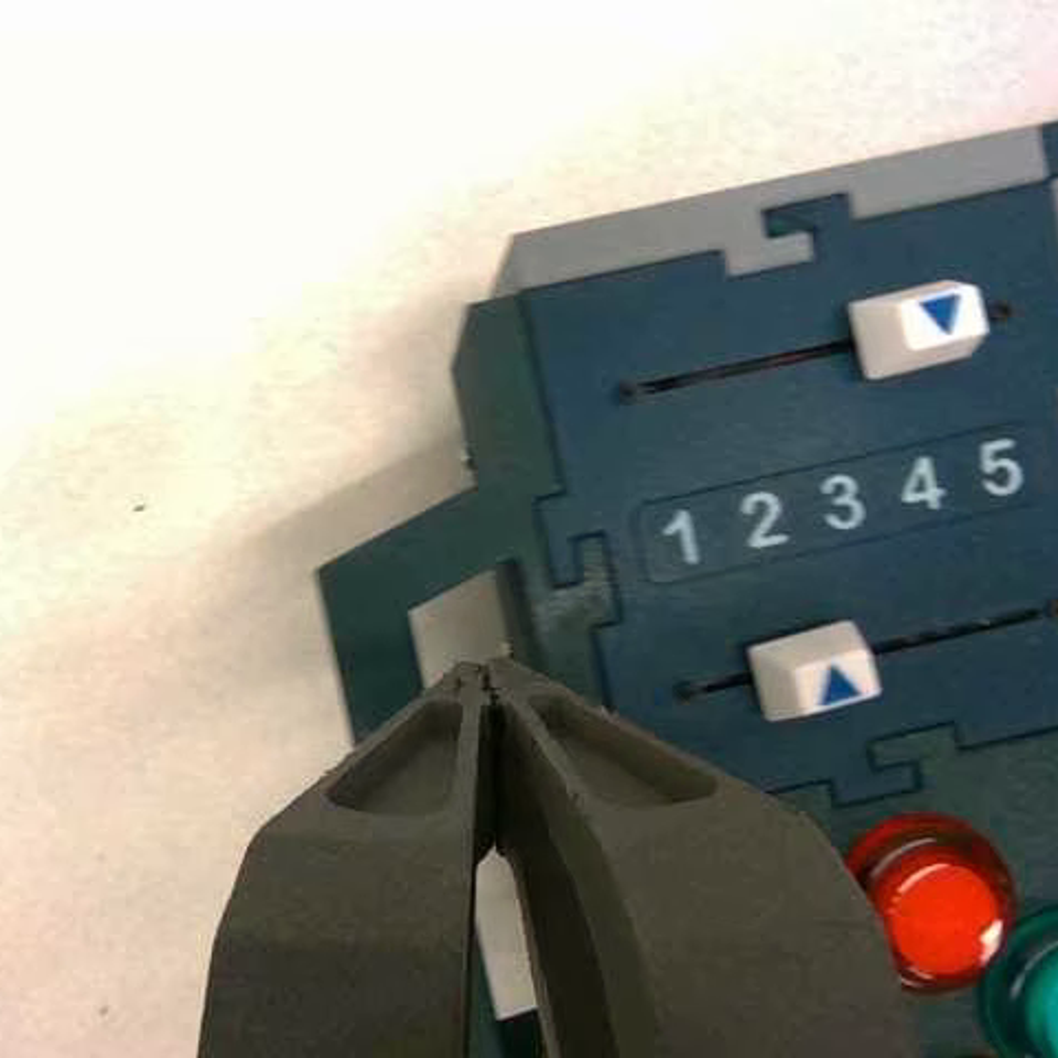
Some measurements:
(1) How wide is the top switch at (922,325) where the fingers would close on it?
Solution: I'd estimate 0.014 m.
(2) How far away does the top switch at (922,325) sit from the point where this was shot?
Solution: The top switch at (922,325) sits about 0.169 m away.
